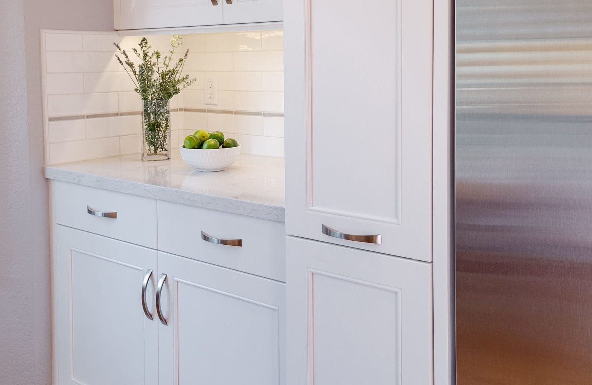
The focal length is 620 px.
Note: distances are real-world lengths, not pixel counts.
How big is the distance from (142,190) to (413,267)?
40.4 inches

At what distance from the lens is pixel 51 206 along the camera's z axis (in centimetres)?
238

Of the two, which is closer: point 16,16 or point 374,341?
point 374,341

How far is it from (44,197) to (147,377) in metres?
0.80

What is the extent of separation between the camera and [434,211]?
1.31m

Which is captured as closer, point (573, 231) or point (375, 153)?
point (573, 231)

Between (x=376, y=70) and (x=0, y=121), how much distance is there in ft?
5.22

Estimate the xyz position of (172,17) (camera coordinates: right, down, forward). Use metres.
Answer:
(-0.45, -0.64, 2.28)

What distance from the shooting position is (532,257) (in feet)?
3.90

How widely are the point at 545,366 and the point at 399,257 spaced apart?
1.20ft

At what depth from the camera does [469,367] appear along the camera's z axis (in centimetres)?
130

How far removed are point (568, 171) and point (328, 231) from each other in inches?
22.1

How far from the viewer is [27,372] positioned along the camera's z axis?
244 cm

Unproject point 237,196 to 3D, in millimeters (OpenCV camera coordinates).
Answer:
(-170, 12, 1806)

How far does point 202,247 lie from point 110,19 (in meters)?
1.15

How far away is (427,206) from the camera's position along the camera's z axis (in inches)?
51.6

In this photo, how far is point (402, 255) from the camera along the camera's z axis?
53.9 inches

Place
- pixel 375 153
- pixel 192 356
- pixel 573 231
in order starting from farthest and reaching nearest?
1. pixel 192 356
2. pixel 375 153
3. pixel 573 231

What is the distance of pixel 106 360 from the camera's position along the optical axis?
2270 millimetres

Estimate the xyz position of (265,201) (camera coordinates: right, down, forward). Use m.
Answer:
(-0.08, 0.03, 1.74)

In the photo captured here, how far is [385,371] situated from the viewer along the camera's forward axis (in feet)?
4.70

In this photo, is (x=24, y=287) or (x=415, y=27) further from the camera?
(x=24, y=287)

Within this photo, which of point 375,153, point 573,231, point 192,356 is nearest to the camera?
point 573,231
